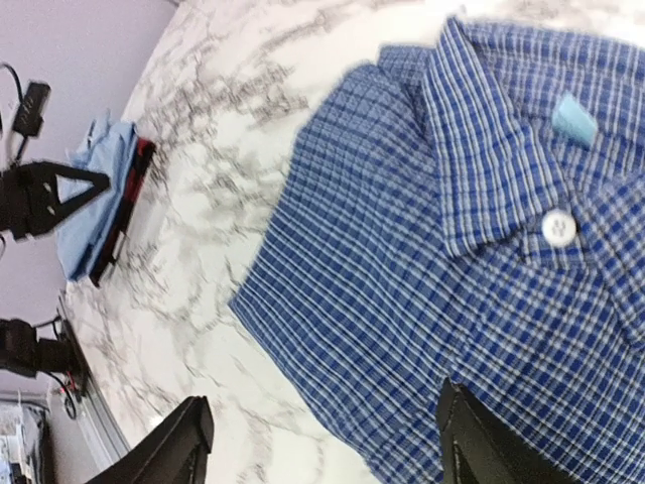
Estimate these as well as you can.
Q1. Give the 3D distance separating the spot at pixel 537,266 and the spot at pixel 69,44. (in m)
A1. 0.823

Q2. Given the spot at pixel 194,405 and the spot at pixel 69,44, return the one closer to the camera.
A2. spot at pixel 194,405

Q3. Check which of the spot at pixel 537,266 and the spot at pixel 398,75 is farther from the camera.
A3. spot at pixel 398,75

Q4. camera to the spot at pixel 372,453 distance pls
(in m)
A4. 0.125

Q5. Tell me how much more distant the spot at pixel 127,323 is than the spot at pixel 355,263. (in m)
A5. 0.200

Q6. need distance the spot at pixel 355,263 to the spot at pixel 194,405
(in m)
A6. 0.096

